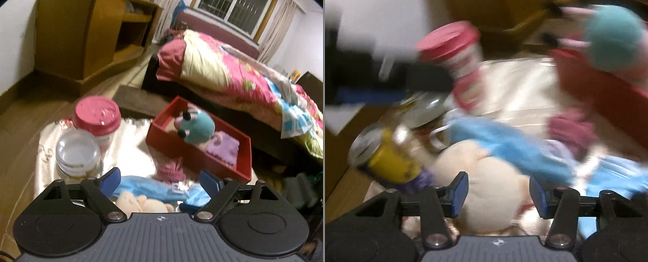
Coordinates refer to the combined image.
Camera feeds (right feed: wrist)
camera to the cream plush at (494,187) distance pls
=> Roughly 18.5 cm.
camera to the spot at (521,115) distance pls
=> Roughly 30.4 cm.
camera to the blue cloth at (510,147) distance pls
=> Roughly 24.4 cm.
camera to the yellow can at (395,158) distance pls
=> Roughly 20.5 cm.
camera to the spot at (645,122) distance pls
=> Roughly 18.0 cm.
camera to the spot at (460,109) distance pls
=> Roughly 31.3 cm.
